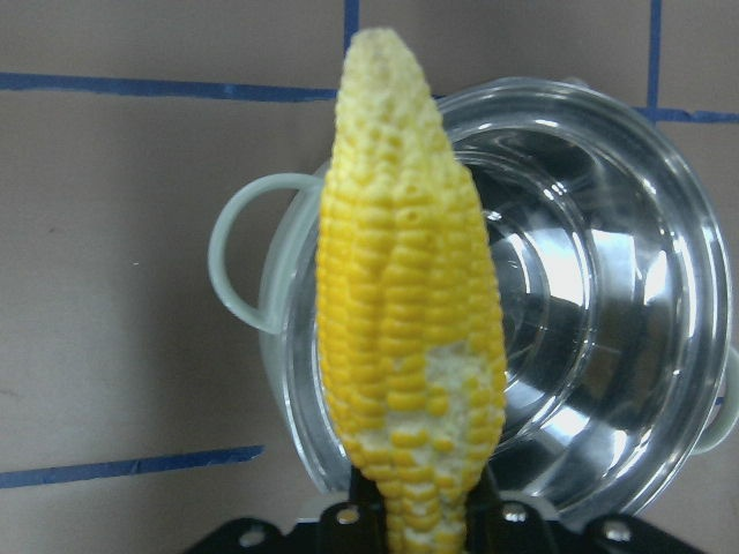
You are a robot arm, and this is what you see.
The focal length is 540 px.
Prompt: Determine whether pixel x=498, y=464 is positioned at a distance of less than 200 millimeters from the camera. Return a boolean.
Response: False

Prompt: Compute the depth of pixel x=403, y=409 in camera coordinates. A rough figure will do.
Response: 110 millimeters

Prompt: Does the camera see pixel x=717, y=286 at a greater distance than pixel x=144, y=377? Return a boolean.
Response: False

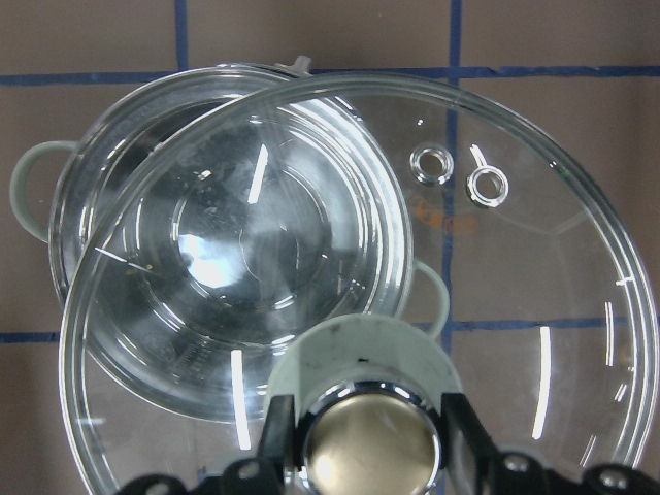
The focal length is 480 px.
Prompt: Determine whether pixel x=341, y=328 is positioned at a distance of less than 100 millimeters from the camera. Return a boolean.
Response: False

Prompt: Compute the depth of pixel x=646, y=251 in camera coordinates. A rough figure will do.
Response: 456 millimeters

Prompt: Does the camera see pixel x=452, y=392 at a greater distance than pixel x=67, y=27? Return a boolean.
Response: False

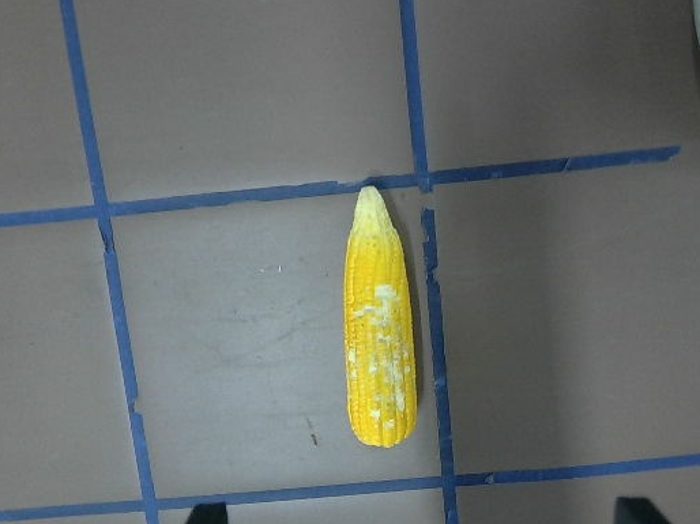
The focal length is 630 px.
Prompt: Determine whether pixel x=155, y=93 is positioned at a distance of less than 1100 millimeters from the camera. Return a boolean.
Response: True

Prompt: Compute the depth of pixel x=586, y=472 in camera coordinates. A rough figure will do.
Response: 478 millimeters

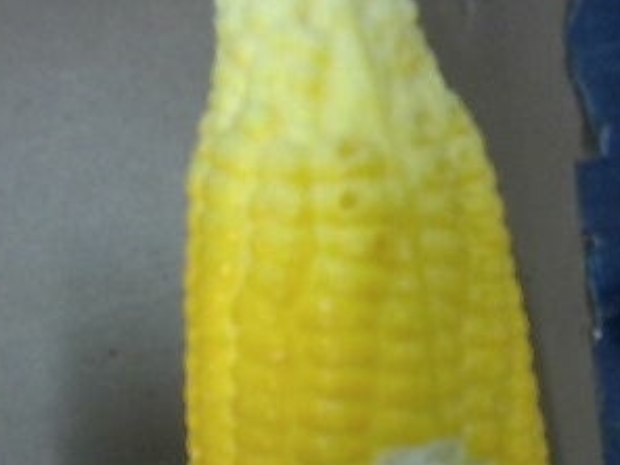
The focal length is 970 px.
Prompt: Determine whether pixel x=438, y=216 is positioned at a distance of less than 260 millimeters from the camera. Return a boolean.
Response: True

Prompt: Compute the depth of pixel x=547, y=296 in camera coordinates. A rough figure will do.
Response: 147 millimeters

